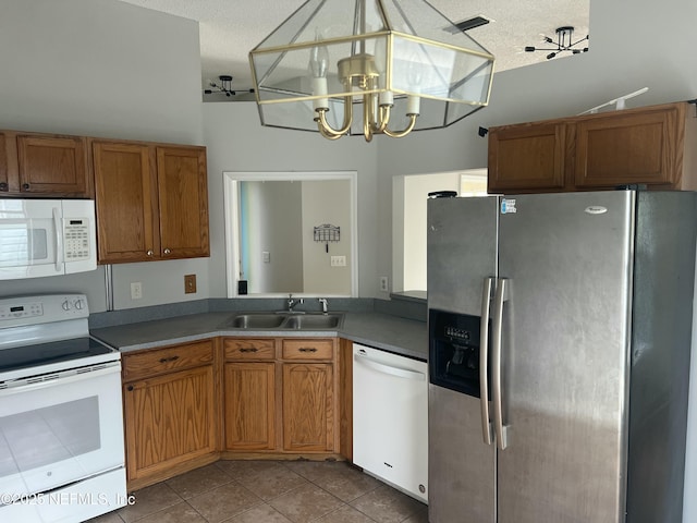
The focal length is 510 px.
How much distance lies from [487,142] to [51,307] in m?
2.73

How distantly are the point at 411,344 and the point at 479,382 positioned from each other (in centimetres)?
66

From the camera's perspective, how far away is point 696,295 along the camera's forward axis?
2211 millimetres

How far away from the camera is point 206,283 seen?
3.84 meters

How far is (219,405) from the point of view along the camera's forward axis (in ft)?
10.8

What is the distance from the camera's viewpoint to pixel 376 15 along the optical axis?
1215 millimetres

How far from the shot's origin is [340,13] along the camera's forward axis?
129 centimetres

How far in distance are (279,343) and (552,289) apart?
1.81m

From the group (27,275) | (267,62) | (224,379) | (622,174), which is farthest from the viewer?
(224,379)

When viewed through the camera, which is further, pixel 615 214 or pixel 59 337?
pixel 59 337

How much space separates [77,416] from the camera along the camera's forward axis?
2.64m

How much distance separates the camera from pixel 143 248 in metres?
3.13

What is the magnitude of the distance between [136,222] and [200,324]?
792mm

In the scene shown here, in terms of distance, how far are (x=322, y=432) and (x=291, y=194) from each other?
1.81 meters

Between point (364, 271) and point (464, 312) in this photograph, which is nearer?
point (464, 312)

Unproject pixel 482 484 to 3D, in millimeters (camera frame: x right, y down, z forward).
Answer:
(610, 1010, 2312)

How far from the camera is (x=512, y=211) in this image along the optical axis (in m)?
2.09

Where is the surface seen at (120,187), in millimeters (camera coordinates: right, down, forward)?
(-1346, -434, 3008)

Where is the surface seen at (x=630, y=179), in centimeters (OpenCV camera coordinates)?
(120, -35, 217)

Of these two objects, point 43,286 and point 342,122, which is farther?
point 43,286

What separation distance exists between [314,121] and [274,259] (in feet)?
8.29

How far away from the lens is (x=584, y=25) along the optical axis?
11.8ft

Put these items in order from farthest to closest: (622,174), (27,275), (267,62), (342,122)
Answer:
(27,275) > (622,174) > (342,122) > (267,62)
